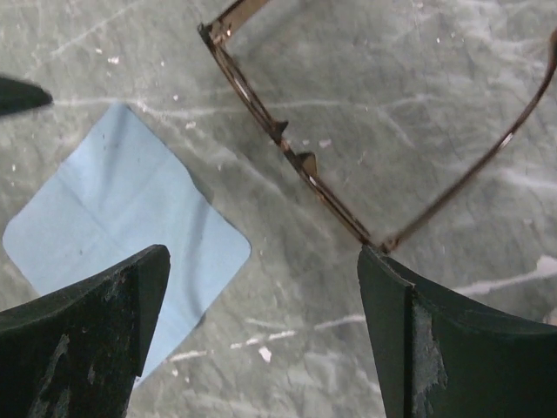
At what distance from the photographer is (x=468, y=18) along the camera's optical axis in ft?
0.658

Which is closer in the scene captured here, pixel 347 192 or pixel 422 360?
pixel 422 360

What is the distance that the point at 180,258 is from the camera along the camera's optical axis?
0.233 metres

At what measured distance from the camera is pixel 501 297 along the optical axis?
0.202 m

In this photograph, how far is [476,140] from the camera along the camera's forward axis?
202 mm

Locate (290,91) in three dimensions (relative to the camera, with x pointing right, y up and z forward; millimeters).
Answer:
(7, 68, 219)

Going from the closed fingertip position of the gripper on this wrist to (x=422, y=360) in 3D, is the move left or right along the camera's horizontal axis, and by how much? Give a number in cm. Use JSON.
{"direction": "right", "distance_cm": 3.8}

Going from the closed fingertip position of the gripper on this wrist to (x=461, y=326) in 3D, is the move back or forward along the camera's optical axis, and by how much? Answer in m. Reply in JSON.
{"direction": "back", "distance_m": 0.081}

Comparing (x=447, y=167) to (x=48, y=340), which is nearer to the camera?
(x=48, y=340)

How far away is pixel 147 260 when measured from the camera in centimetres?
12.4

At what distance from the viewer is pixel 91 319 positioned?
0.088 m

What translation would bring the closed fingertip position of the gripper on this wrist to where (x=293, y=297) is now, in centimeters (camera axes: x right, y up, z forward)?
(1.5, -3.4, 7.3)

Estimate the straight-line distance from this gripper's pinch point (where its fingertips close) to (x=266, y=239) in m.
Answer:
0.075

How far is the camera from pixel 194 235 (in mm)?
231

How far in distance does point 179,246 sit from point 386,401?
15.7cm

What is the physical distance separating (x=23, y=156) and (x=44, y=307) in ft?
0.706

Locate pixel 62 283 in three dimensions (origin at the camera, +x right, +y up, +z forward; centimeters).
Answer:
(-14.4, -5.0, 25.0)

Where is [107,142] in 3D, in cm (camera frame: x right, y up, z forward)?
(-11.0, 4.3, 24.0)

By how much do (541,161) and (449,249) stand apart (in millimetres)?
65

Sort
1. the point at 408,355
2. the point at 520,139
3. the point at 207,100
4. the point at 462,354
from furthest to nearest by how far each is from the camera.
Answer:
the point at 207,100 > the point at 520,139 > the point at 408,355 > the point at 462,354

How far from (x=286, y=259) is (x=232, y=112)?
0.093 meters

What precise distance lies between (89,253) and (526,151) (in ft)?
0.871

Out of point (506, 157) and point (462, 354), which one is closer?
point (462, 354)

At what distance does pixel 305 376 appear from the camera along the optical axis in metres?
0.222

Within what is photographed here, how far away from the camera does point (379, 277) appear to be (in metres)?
0.118

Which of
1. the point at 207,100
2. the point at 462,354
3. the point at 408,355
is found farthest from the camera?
the point at 207,100

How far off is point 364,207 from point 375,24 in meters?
0.102
